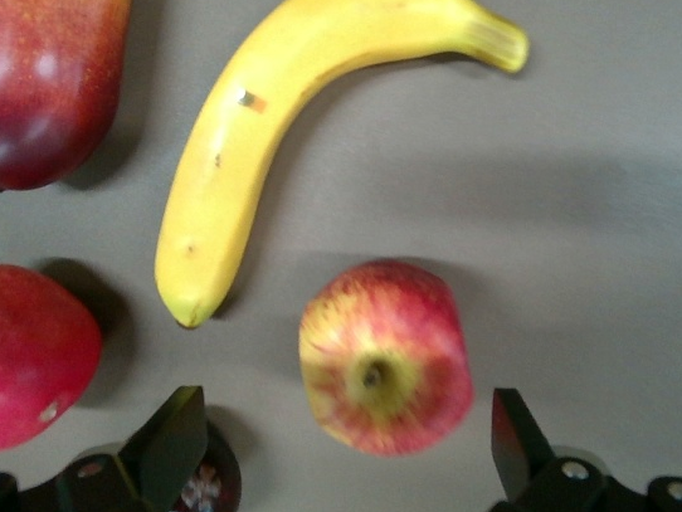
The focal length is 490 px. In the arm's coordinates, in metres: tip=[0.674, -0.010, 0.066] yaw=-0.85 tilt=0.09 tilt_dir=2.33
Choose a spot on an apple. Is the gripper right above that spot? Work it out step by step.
Apple: pixel (386, 357)
Spot straight below the gripper: (351, 405)
Error right in the image ≈ 0.012 m
Error up in the image ≈ 0.017 m
Image right, in the arm's axes = (cos(yaw), sin(yaw)) = (cos(-0.85), sin(-0.85)) = (0.660, -0.751)
Image up, in the arm's axes = (-sin(yaw), cos(yaw)) = (0.751, 0.660)
Move = error right × image right + error up × image up = 0.012 × (0.660, -0.751) + 0.017 × (0.751, 0.660) = (0.021, 0.002) m
New position = tip + move = (0.674, -0.010) + (0.021, 0.002) = (0.695, -0.008) m
Length of the move = √(0.021² + 0.002²) = 0.021 m
Lined up (within 0.02 m)? 0.021 ≥ 0.02, so no
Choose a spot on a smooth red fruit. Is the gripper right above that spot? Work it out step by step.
Smooth red fruit: pixel (23, 357)
Spot straight below the gripper: (351, 405)
Error right in the image ≈ -0.133 m
Error up in the image ≈ 0.013 m
Image right, in the arm's axes = (cos(yaw), sin(yaw)) = (cos(-0.85), sin(-0.85)) = (0.660, -0.751)
Image up, in the arm's axes = (-sin(yaw), cos(yaw)) = (0.751, 0.660)
Move = error right × image right + error up × image up = -0.133 × (0.660, -0.751) + 0.013 × (0.751, 0.660) = (-0.078, 0.108) m
New position = tip + move = (0.674, -0.010) + (-0.078, 0.108) = (0.596, 0.098) m
Length of the move = √((-0.078)² + 0.108²) = 0.133 m
Lined up (within 0.02 m)? 0.133 ≥ 0.02, so no
